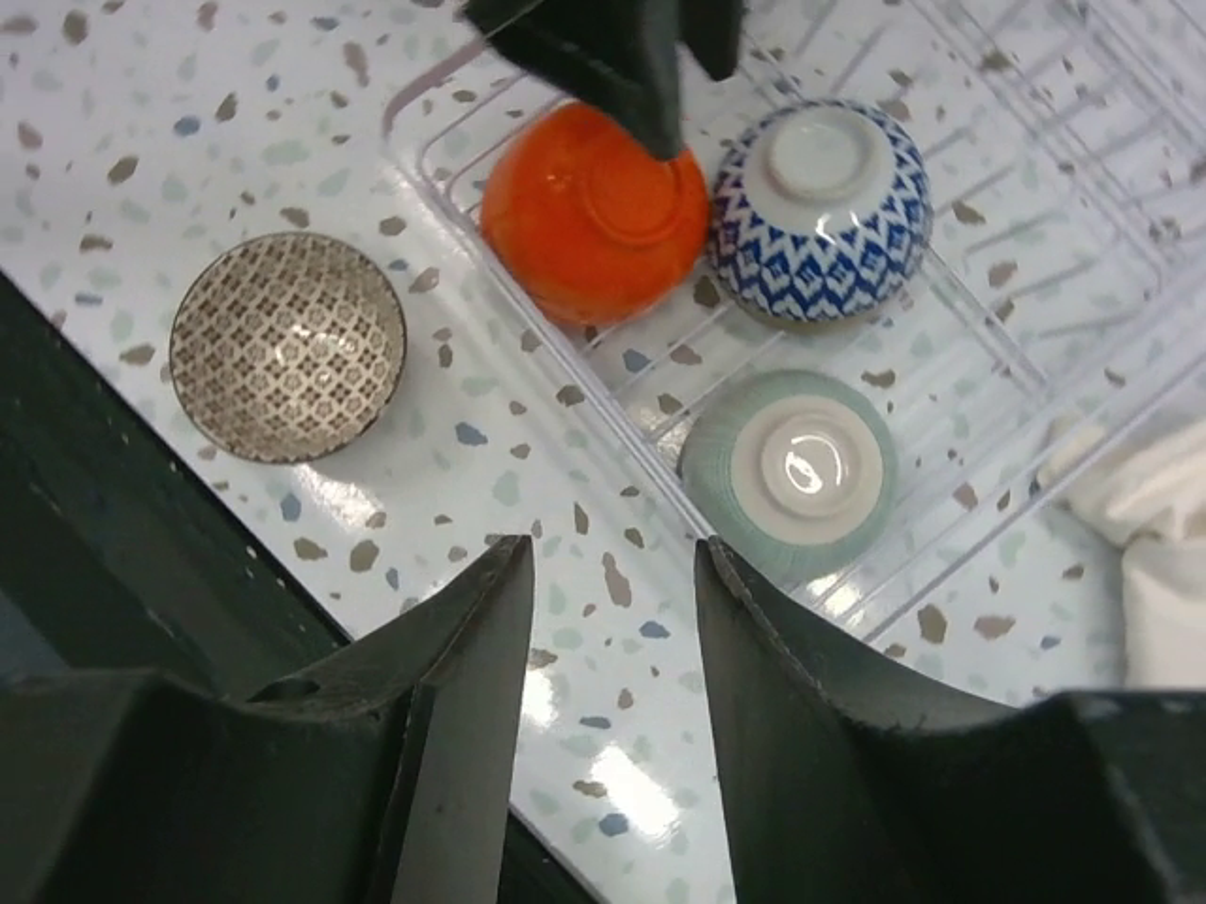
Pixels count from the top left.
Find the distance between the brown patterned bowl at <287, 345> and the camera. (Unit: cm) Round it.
41 cm
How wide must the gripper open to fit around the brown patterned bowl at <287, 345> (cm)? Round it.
12 cm
